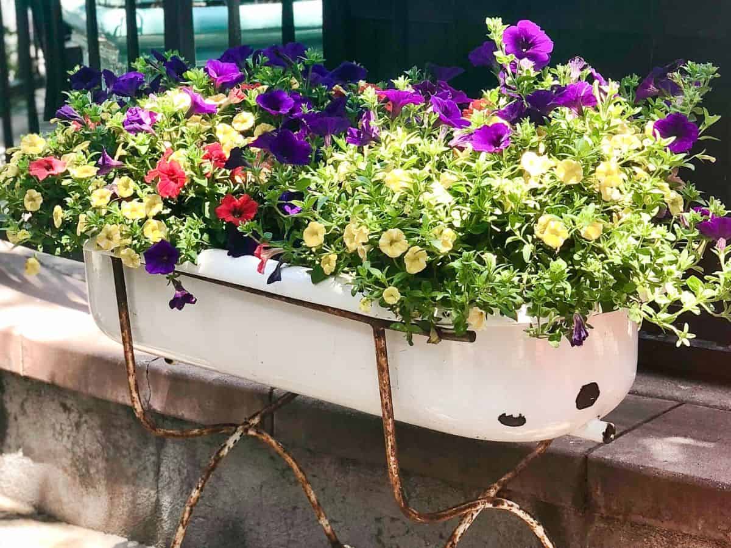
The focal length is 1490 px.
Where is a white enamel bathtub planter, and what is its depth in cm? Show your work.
Position in the image: (343, 351)
Edge pixels: (89, 298), (620, 399)
Span in pixels = sqrt((620 - 89)^2 + (399 - 298)^2) = 541 px
True span: about 70.4 cm
Depth = focal length * true span / span in pixels = 1490 * 70.4 / 541 = 193.9 cm
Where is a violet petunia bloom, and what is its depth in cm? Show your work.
Position in the image: (529, 43)
Edge pixels: (505, 28), (549, 58)
Span in pixels = sqrt((549 - 505)^2 + (58 - 28)^2) = 53 px
True span: about 6.8 cm
Depth = focal length * true span / span in pixels = 1490 * 6.8 / 53 = 191.2 cm
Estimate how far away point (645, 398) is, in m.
2.557
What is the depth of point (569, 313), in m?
1.756
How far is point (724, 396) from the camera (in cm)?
257.5
